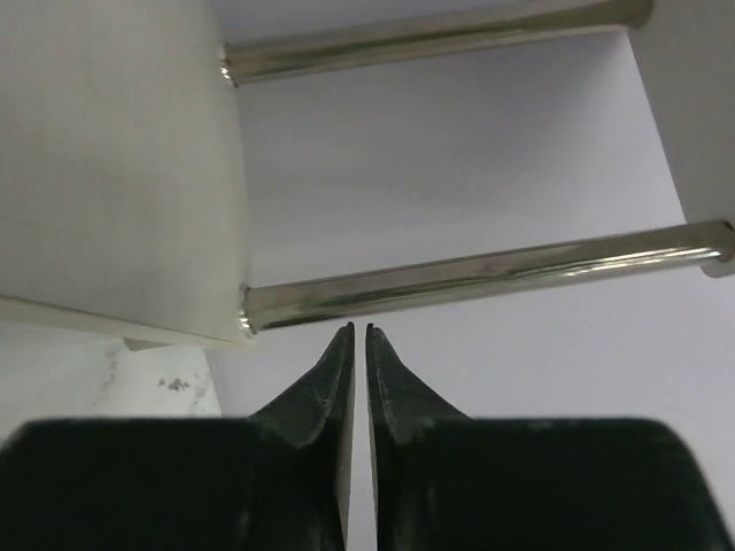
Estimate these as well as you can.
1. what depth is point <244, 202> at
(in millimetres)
273
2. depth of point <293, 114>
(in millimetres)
308
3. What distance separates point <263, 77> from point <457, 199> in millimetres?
159
